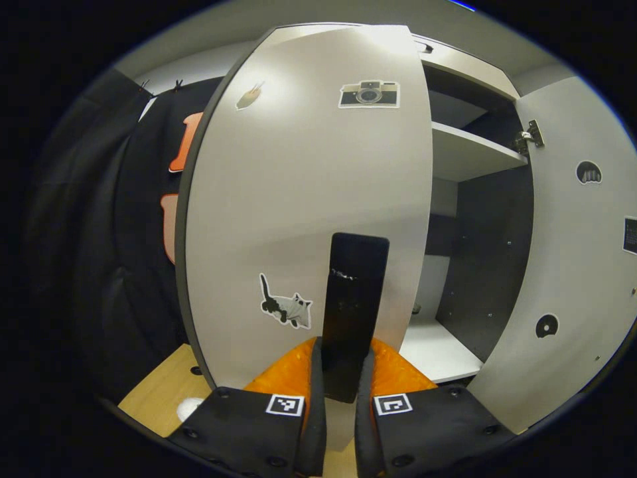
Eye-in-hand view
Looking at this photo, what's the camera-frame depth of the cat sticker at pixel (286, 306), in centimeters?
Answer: 12.8 cm
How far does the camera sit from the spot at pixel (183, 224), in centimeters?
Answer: 13.2 cm
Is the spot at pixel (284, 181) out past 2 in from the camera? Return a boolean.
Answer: true
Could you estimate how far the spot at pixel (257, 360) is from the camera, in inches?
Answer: 5.4 in
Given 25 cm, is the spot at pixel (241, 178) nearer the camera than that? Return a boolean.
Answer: true
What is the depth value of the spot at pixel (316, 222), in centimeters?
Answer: 12.0 cm
